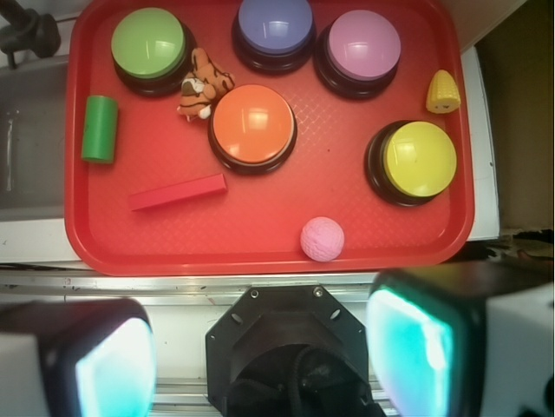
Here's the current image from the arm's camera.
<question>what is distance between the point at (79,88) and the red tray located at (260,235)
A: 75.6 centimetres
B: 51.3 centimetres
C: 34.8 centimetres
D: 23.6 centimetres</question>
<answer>D</answer>
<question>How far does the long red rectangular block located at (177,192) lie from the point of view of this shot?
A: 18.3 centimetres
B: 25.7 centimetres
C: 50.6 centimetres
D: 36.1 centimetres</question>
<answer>B</answer>
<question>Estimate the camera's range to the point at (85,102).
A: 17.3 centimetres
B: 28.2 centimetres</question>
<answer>B</answer>
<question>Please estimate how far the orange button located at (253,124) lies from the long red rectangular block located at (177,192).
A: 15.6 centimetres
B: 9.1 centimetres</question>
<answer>B</answer>
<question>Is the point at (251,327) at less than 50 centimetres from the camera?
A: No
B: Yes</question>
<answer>B</answer>
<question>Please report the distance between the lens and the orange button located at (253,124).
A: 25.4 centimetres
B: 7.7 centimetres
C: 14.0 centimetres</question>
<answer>A</answer>
